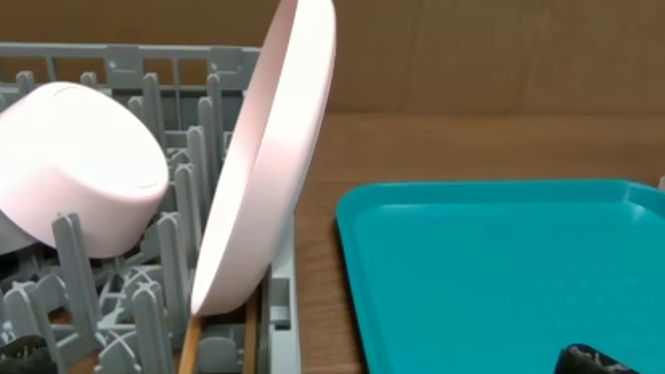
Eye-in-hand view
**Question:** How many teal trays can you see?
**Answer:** One teal tray.

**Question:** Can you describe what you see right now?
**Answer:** A grey dish rack holding a pale pink cup and a matching plate or shallow bowl stands next to a teal tray on a brown wooden surface.

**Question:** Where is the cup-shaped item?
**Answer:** The pale pink cup is in the grey dish rack.

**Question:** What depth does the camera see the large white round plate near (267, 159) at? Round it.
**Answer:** 19cm

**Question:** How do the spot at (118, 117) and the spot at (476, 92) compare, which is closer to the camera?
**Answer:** The spot at (118, 117)

